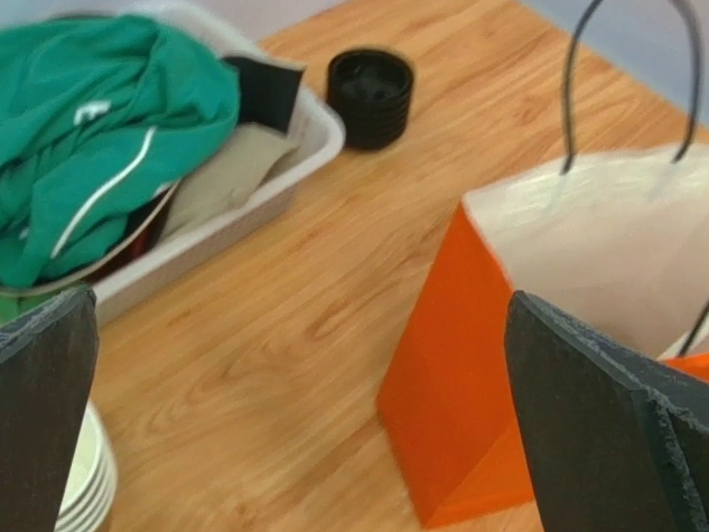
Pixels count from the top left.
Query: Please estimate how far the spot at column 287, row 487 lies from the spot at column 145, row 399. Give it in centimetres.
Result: 13.4
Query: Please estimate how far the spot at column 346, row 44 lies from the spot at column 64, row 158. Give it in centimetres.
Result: 45.5
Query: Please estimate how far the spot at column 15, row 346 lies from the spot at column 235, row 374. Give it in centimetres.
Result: 50.9
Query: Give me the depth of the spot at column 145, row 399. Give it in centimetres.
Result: 58.4
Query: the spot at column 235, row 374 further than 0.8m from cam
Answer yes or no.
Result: no
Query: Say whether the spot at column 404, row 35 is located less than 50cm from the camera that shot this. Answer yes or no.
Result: no
